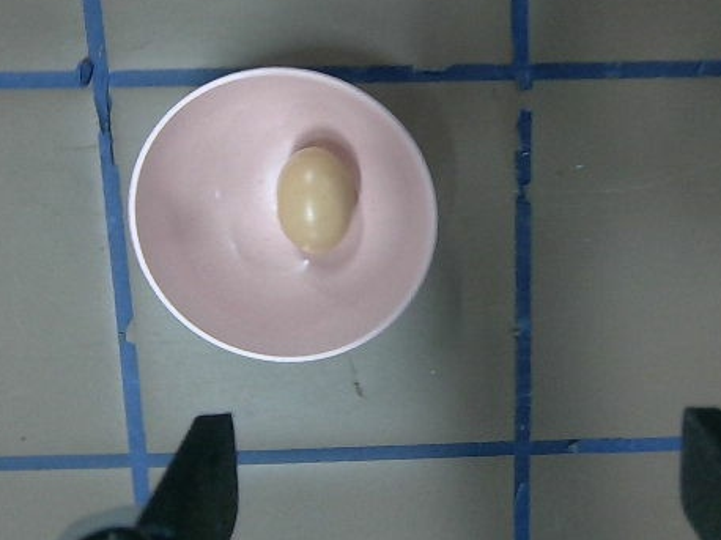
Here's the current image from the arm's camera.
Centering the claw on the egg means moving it 0.055 meters left and 0.021 meters up.
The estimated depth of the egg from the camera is 0.390 meters.
